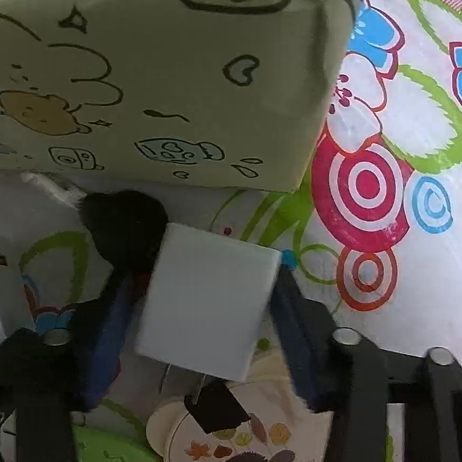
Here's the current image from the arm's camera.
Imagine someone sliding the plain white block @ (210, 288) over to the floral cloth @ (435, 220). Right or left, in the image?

right

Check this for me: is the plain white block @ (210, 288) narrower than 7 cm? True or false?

true

